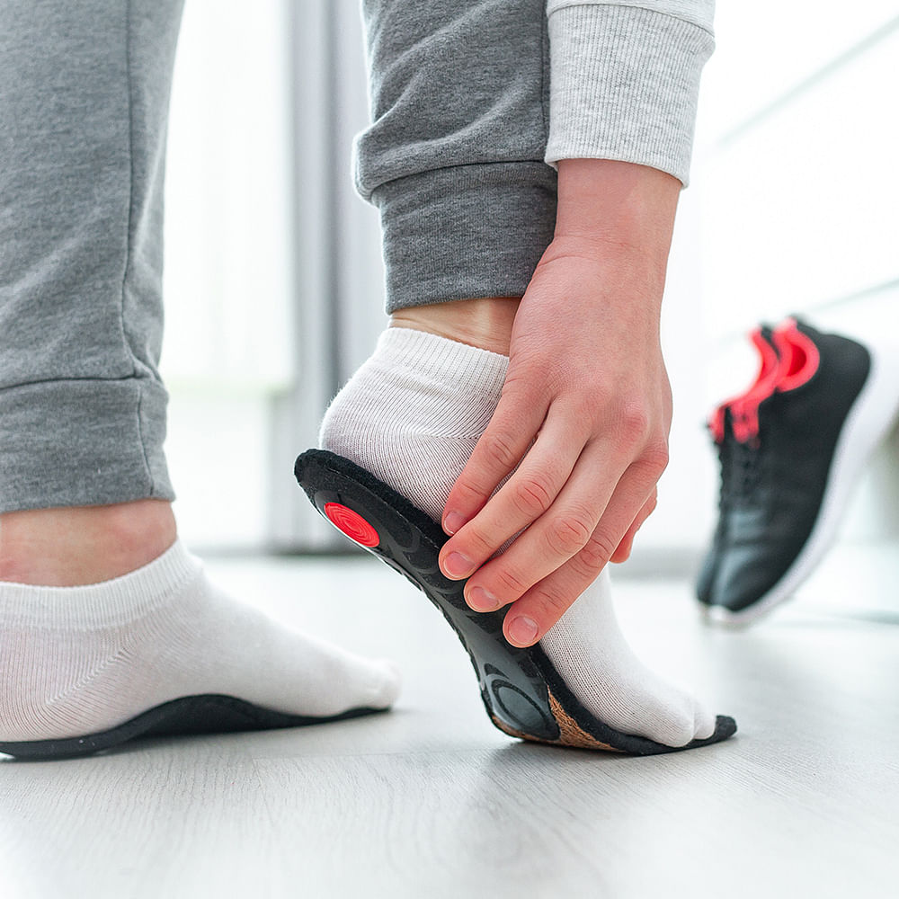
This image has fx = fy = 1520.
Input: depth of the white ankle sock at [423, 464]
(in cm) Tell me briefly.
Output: 59.4 cm or so.
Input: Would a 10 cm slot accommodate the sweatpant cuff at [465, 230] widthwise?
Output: Yes
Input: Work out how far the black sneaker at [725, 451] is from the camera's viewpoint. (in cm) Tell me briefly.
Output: Somewhere near 128.3 cm.
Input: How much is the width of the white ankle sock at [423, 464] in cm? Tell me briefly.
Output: Roughly 6.9 cm.
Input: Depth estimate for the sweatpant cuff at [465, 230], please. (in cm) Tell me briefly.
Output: Approximately 60.2 cm.
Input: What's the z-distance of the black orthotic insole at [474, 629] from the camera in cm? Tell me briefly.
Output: 59.7 cm or so.
